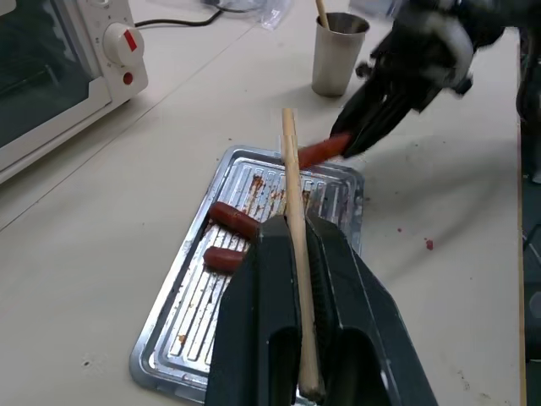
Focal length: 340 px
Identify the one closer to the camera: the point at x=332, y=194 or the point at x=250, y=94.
point at x=332, y=194
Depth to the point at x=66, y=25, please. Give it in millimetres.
281
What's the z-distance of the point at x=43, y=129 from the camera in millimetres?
295
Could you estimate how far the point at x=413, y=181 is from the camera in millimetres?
320
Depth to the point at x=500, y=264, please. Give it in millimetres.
267
